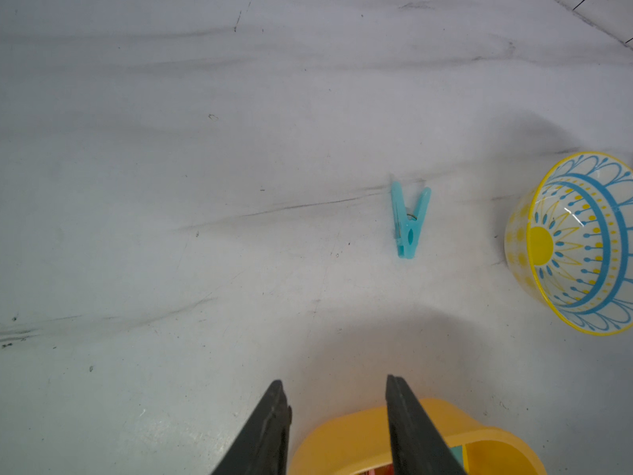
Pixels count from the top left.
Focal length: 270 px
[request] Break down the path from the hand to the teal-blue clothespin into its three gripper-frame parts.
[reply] right by 0.063 m; up by 0.003 m; forward by 0.129 m
